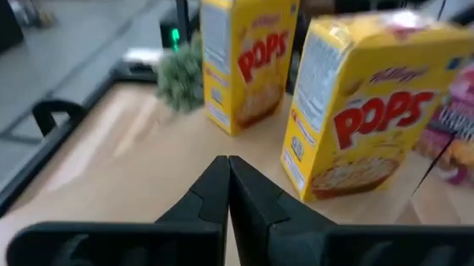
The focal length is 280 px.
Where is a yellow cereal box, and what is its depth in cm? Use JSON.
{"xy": [384, 59], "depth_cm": 13.7}
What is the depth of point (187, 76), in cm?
43.8
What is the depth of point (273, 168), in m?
0.230
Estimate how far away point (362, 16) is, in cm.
15.3
